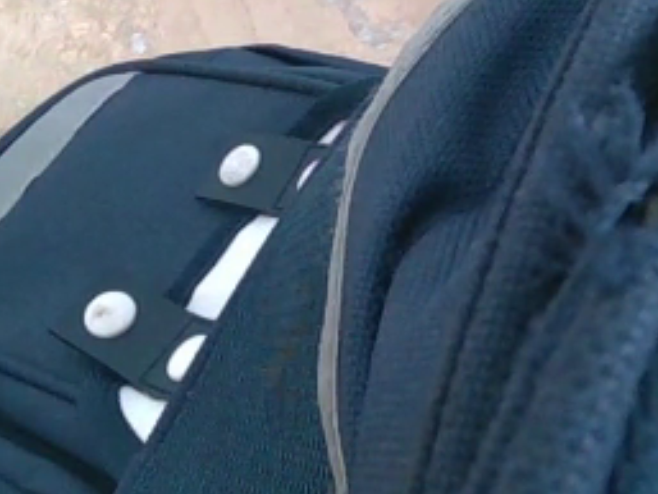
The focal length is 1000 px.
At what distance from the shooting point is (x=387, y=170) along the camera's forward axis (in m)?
0.09

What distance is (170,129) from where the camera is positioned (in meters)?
0.33

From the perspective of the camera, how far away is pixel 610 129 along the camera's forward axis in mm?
62

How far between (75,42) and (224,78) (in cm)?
18.4

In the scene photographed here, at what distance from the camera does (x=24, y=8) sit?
51.1cm

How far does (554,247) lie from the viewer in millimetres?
61

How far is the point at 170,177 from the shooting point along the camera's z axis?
31.9 centimetres

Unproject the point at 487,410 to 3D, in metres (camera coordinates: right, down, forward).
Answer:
(0.010, 0.010, 0.062)

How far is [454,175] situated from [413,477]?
27 millimetres

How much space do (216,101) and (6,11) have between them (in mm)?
221

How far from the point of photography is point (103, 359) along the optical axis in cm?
28.9

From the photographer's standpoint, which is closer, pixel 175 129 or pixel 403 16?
pixel 175 129

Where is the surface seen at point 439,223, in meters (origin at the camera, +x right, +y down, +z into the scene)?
(0.009, -0.002, 0.084)

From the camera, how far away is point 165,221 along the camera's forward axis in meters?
0.31

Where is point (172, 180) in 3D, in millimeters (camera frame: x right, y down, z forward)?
(-49, -21, 318)

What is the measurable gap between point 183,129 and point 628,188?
11.19 inches

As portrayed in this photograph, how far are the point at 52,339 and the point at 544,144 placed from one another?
25.6 centimetres

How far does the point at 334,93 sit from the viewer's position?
32.9cm
